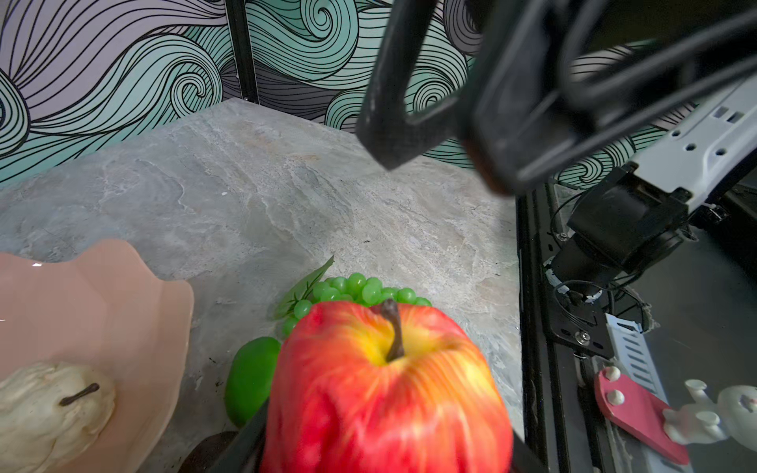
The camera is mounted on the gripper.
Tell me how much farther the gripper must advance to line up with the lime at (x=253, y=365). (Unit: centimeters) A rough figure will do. Something like 8 centimeters.
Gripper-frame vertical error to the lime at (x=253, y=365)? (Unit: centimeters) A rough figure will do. For the arm to point straight at the lime at (x=253, y=365), its up/down shift in the tool frame is 8 centimeters down.
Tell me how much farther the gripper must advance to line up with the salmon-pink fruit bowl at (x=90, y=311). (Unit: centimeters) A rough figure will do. Something like 13 centimeters.
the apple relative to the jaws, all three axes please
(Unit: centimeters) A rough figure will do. You'd move 0 centimeters right, 4 centimeters up and 3 centimeters back.
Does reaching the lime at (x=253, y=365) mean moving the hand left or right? left
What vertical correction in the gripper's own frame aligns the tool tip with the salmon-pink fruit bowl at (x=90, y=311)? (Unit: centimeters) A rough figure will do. The gripper's vertical error to the salmon-pink fruit bowl at (x=90, y=311), expressed in its own frame, is 7 centimeters down.
